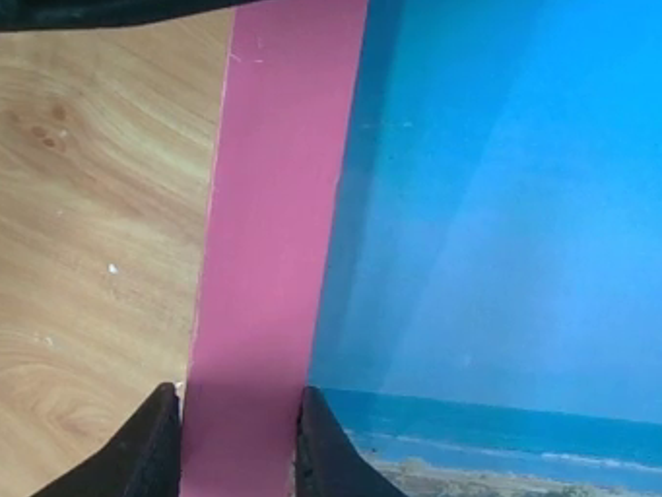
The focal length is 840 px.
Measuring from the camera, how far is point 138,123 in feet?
0.938

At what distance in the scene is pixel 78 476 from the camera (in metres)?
0.097

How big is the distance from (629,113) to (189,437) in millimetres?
102

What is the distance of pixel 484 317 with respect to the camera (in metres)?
0.174

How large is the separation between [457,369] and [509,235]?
0.030 metres

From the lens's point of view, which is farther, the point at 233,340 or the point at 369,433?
the point at 369,433

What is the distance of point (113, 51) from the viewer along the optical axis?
0.284 metres

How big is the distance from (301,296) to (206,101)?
0.160 metres

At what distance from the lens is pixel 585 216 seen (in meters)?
0.170

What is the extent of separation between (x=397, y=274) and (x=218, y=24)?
0.138 m

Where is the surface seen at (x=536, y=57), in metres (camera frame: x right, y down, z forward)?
(0.038, -0.036, 0.162)

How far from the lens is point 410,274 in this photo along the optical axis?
172mm

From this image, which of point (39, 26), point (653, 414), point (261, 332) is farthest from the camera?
point (653, 414)

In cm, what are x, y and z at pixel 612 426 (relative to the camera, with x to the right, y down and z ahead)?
(6.1, 3.9, 18.3)

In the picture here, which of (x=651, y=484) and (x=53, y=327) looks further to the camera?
(x=53, y=327)

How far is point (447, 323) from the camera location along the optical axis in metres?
0.175

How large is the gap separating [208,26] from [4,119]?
8.5 cm

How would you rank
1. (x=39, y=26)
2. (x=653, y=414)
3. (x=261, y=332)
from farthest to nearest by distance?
(x=653, y=414) → (x=261, y=332) → (x=39, y=26)

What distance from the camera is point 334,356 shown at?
178 millimetres

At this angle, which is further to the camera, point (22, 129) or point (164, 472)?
point (22, 129)

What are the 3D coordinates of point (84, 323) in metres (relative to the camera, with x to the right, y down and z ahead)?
(-0.091, 0.028, 0.302)

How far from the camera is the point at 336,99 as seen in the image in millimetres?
126

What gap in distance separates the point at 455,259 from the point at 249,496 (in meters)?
0.063
